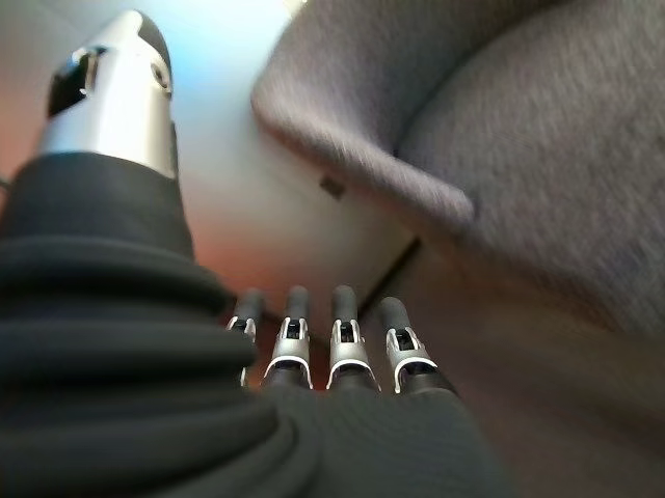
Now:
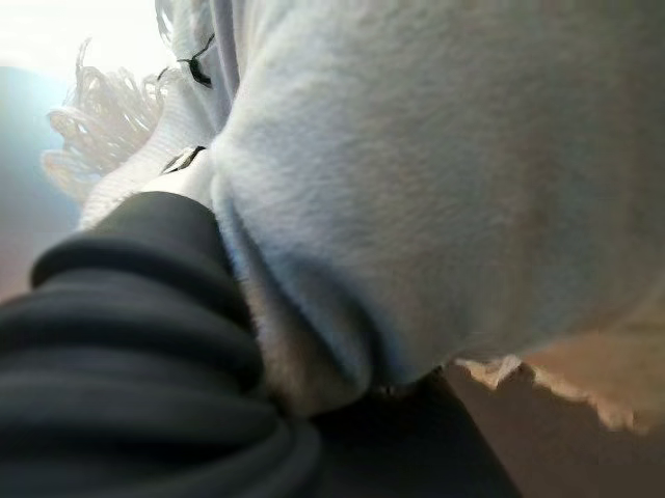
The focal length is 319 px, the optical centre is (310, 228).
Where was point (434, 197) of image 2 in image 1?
out of view
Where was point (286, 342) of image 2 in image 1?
out of view
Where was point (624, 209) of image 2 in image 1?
out of view
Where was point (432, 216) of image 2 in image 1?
out of view
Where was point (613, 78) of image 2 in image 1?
out of view
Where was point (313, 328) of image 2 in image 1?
out of view
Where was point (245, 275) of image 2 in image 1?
out of view
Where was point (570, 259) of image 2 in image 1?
out of view
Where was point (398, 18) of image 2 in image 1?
out of view
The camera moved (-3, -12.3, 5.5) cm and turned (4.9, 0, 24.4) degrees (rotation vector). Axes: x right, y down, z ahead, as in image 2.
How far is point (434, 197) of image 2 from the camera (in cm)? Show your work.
In image 1: out of view, so can't triangulate
Depth ≈ 6.0 cm
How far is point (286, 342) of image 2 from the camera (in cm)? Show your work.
In image 1: out of view, so can't triangulate
Depth ≈ 6.2 cm
